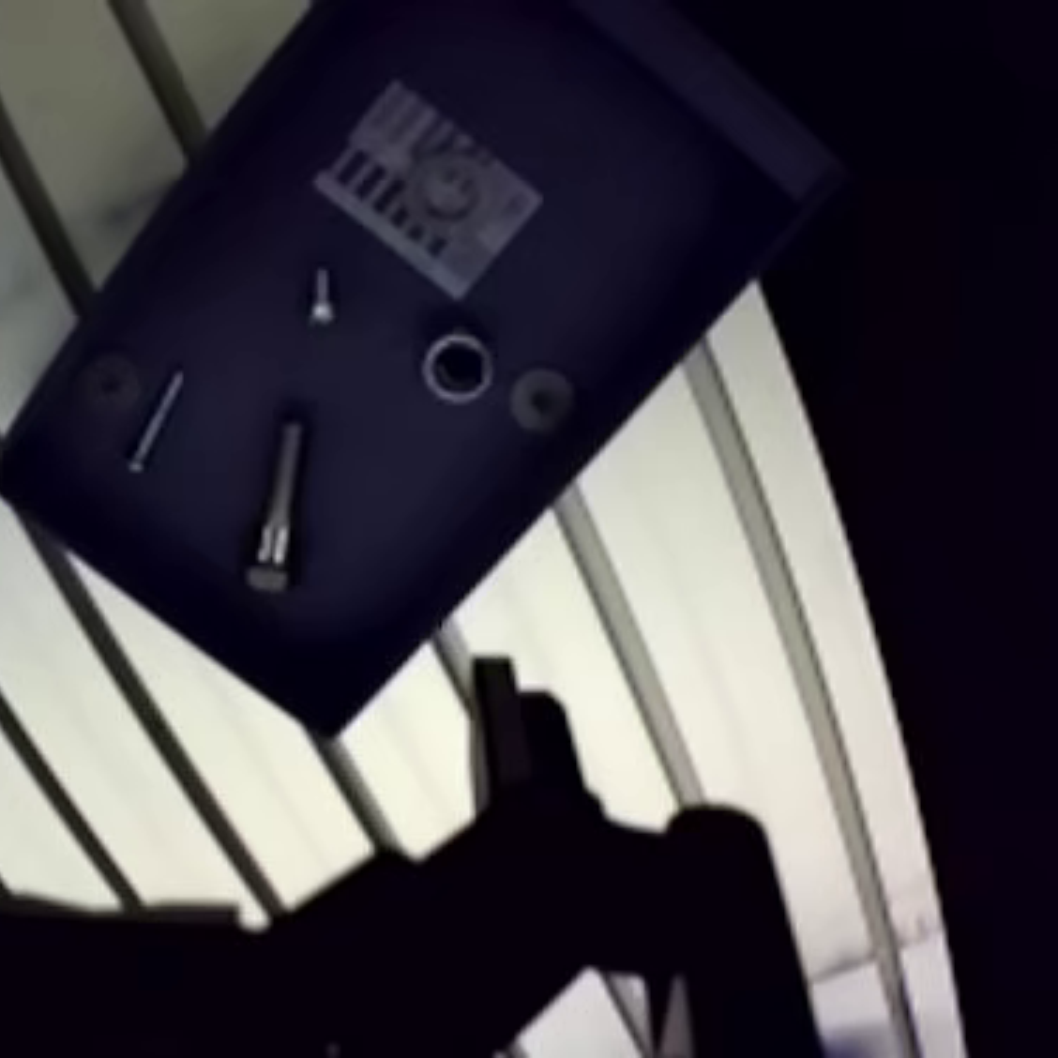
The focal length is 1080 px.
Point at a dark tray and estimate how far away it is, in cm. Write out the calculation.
Position in the image: (521, 158)
Edge pixels: (211, 146), (583, 463)
Apparent size = √((583 - 211)² + (463 - 146)²) = 489 px
Physical size ≈ 12.7 cm
Depth = focal length · physical size / apparent size = 1080 · 12.7 / 489 = 28.0 cm
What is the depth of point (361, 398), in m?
0.294
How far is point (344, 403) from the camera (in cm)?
29.5
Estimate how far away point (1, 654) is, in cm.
34.0
